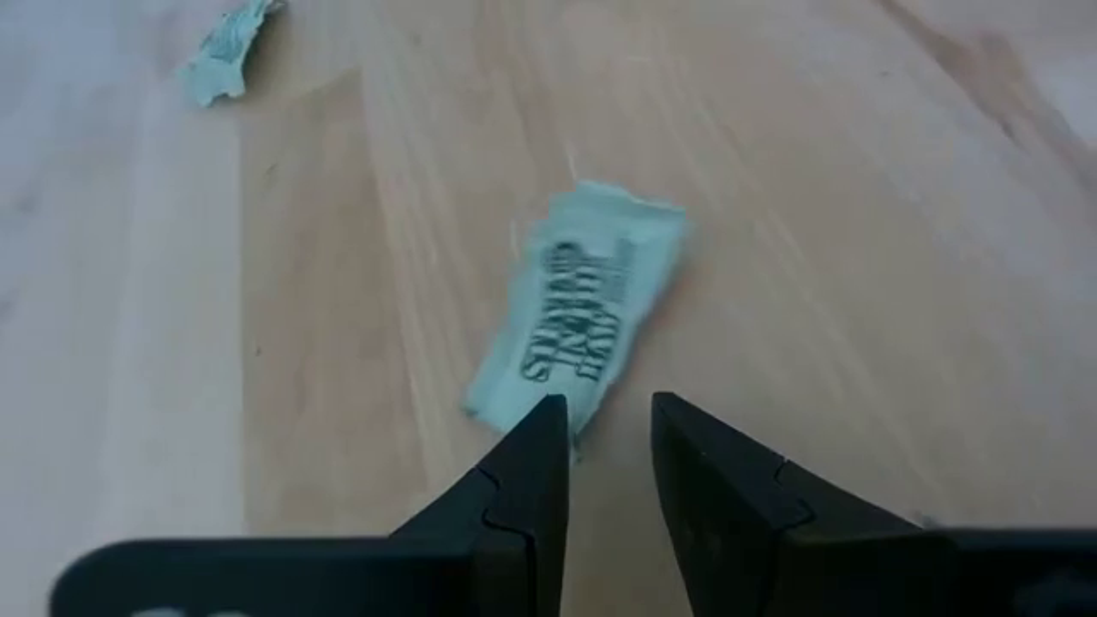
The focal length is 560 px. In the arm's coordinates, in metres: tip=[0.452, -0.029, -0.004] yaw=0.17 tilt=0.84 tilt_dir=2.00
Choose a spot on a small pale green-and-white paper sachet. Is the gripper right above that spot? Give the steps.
Small pale green-and-white paper sachet: pixel (583, 307)
Where the gripper would land: (608, 416)
Error right in the picture ≈ -0.003 m
Error up in the picture ≈ 0.022 m
Picture right, in the arm's axes = (cos(yaw), sin(yaw)) = (cos(0.17), sin(0.17)) = (0.986, 0.169)
Picture up, in the arm's axes = (-sin(yaw), cos(yaw)) = (-0.169, 0.986)
Move = error right × picture right + error up × picture up = -0.003 × (0.986, 0.169) + 0.022 × (-0.169, 0.986) = (-0.007, 0.021) m
Target = tip + move = (0.452, -0.029) + (-0.007, 0.021) = (0.445, -0.008) m
Length of the move = √((-0.007)² + 0.021²) = 0.022 m
Lined up (within 0.02 m)? 0.022 ≥ 0.02, so no
